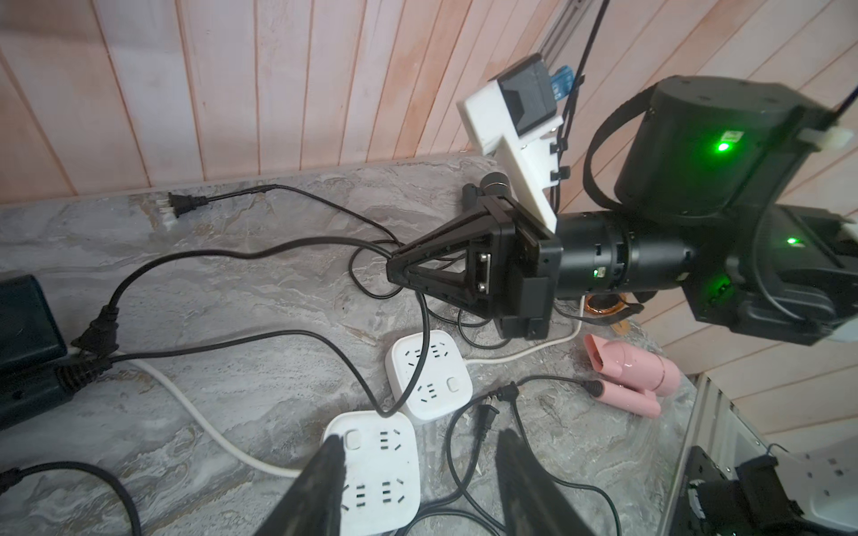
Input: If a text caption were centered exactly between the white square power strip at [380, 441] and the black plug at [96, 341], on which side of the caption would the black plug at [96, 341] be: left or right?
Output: left
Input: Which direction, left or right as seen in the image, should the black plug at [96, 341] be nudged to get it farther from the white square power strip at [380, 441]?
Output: left
